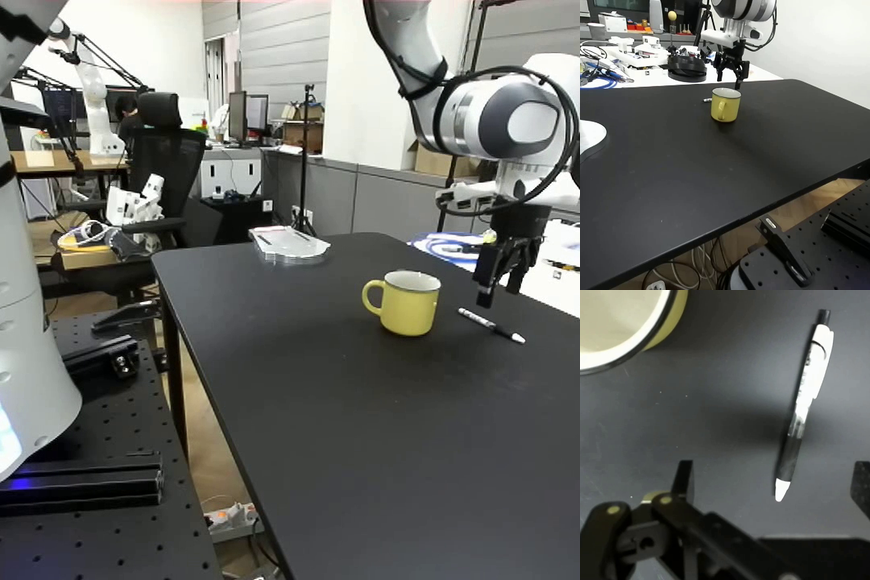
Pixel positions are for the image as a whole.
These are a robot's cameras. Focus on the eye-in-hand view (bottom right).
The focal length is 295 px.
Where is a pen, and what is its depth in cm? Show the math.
Position in the image: (803, 404)
Endpoints: (775, 498), (830, 316)
Size in the image = √((830 - 775)² + (498 - 316)²) = 190 px
True size ≈ 14.1 cm
Distance from the camera = focal length × true size / size in the image = 295 × 14.1 / 190 = 21.9 cm
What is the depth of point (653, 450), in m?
0.227
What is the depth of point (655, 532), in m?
0.113
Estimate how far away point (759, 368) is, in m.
0.211
